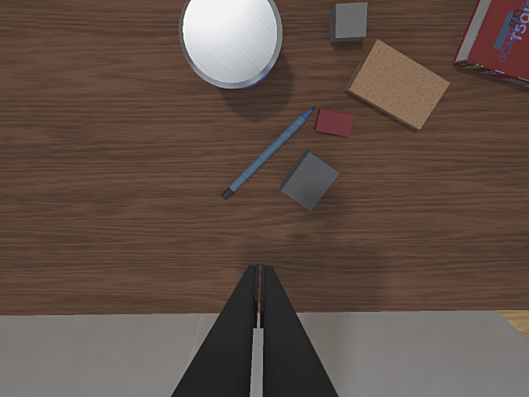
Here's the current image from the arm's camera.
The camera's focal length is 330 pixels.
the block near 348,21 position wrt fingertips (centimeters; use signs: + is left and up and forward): [-8, 13, 21]
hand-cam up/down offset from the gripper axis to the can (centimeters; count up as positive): 11
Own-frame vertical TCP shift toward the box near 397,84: up
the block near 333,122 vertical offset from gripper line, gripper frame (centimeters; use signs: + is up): 4
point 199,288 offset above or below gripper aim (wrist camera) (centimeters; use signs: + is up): -17
